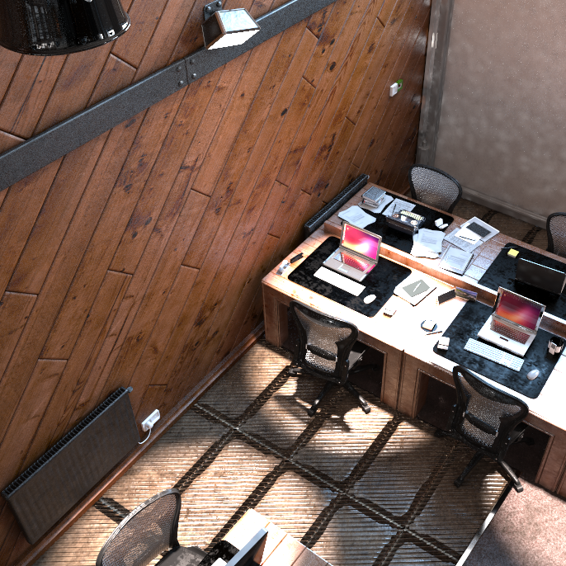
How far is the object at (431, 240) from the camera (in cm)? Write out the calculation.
Opposite edges: (414, 237), (442, 242)
Actual size: about 25.0 cm
Size in the image = sqrt((442 - 414)^2 + (242 - 237)^2) = 28 px
Focal length: about 730 px
Depth = focal length * actual size / size in the image = 730 * 25.0 / 28 = 651.8 cm
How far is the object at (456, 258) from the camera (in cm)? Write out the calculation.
Opposite edges: (442, 255), (469, 265)
Actual size: about 24.1 cm
Size in the image = sqrt((469 - 442)^2 + (265 - 255)^2) = 29 px
Depth = focal length * actual size / size in the image = 730 * 24.1 / 29 = 606.7 cm
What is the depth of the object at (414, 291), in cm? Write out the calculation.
Opposite edges: (402, 299), (427, 277)
Actual size: about 27.4 cm
Size in the image = sqrt((427 - 402)^2 + (299 - 277)^2) = 33 px
Depth = focal length * actual size / size in the image = 730 * 27.4 / 33 = 606.1 cm
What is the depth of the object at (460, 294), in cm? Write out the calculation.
Opposite edges: (437, 297), (477, 294)
Actual size: about 32.1 cm
Size in the image = sqrt((477 - 437)^2 + (297 - 294)^2) = 40 px
Depth = focal length * actual size / size in the image = 730 * 32.1 / 40 = 585.8 cm
